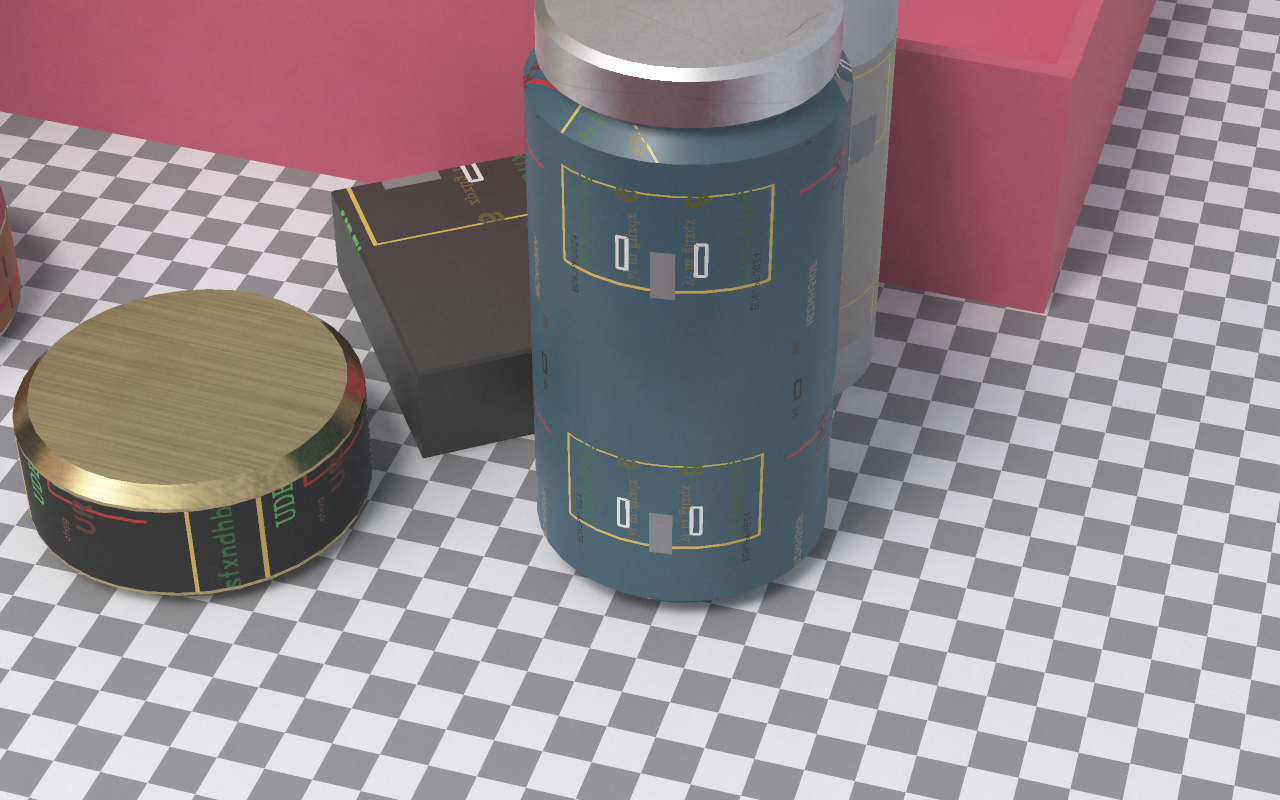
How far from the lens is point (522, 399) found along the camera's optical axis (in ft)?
2.101

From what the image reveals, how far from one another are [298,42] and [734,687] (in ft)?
0.820

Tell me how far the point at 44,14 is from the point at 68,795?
282 millimetres

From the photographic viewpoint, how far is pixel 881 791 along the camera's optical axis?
0.552 meters

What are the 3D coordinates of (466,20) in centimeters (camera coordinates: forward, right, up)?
(69.5, -4.8, 10.5)

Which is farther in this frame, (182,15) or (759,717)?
(182,15)

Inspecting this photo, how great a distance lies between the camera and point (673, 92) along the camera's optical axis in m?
0.508

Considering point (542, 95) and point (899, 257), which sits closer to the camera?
point (542, 95)

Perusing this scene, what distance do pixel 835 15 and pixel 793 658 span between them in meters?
0.153

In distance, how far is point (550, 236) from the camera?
546 mm

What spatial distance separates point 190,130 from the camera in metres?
0.752

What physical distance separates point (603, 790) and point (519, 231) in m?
0.179

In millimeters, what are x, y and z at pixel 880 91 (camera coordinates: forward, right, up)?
(613, 59, 75)

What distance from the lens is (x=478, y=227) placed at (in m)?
0.674

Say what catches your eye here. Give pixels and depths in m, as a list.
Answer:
- can (194, 442): 0.592 m

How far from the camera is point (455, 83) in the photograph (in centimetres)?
70.9

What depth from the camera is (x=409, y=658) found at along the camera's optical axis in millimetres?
585

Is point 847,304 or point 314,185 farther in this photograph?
point 314,185
